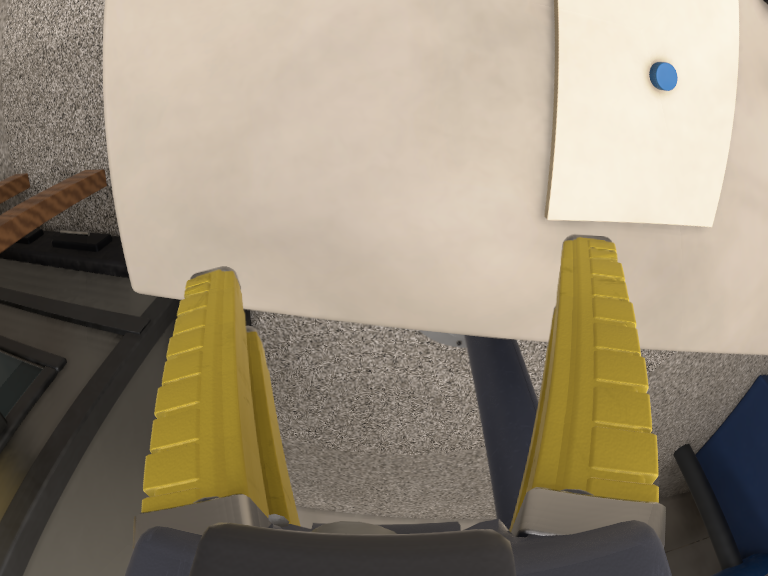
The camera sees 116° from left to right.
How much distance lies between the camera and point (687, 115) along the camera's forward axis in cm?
32.6

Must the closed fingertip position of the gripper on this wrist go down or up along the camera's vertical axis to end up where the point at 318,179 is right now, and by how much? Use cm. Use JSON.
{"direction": "up", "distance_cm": 12.6}

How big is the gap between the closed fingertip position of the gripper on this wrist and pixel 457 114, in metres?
0.30

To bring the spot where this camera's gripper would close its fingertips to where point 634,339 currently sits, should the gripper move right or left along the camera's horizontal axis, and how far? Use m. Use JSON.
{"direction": "right", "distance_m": 0.054}

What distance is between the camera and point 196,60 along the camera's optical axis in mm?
338

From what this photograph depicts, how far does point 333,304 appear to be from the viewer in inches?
19.80

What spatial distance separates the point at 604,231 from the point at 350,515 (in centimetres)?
266.8

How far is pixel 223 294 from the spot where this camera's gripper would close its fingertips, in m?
0.07

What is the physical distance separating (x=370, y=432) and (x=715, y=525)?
94.25 inches

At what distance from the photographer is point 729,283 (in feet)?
1.50

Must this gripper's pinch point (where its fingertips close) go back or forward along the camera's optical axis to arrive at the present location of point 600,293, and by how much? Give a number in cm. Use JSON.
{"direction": "back", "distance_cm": 5.3}

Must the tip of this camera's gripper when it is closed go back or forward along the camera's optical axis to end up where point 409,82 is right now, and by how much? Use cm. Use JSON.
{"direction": "forward", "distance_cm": 20.8}

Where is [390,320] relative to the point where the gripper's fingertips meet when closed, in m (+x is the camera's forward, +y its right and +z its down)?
(0.366, 0.003, 0.041)

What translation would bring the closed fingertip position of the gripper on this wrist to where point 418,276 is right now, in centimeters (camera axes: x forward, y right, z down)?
(32.9, 3.7, -1.8)

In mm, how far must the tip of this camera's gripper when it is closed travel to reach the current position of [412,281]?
335

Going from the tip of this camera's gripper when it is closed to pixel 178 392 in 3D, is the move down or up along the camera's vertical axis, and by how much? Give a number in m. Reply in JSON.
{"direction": "down", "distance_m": 0.023}

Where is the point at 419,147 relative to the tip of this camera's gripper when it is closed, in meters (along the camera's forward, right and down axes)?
(0.245, 0.032, -0.155)

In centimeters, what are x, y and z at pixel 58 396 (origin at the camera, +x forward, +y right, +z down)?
(67.6, -81.3, 27.1)

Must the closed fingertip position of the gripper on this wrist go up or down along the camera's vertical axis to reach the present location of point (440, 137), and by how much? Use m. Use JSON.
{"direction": "up", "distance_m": 0.165}

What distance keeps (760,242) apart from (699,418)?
230.9 cm
